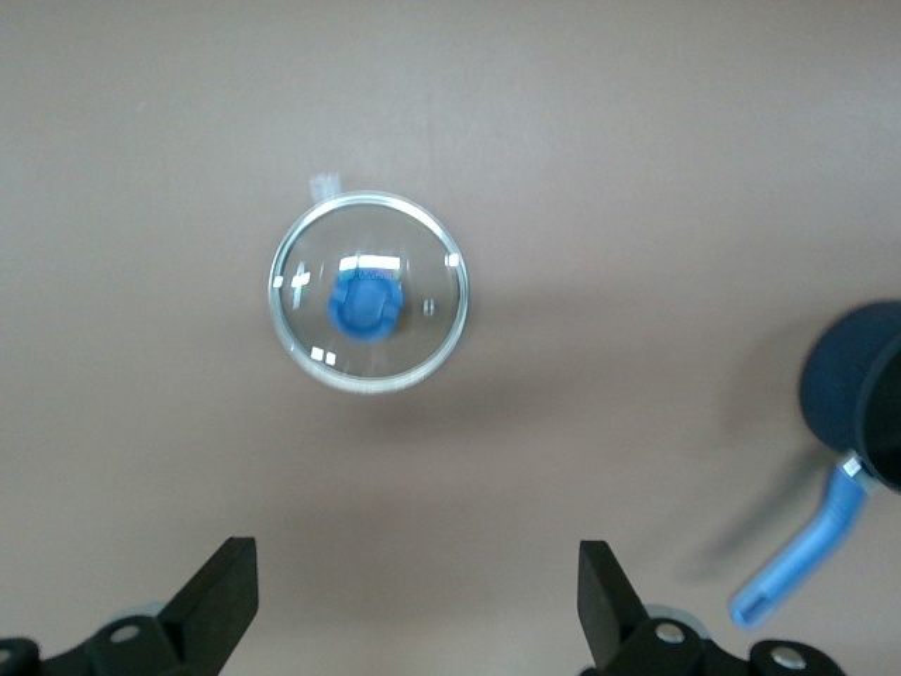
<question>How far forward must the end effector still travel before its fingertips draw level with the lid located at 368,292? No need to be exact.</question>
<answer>28 cm</answer>
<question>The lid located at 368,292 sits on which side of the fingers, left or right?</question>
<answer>left</answer>
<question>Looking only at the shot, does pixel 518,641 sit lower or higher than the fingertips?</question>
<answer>lower</answer>
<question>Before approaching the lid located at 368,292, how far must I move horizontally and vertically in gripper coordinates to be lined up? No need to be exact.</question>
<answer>6 cm left; 8 cm up</answer>
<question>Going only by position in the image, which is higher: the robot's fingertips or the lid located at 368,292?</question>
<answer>the lid located at 368,292</answer>
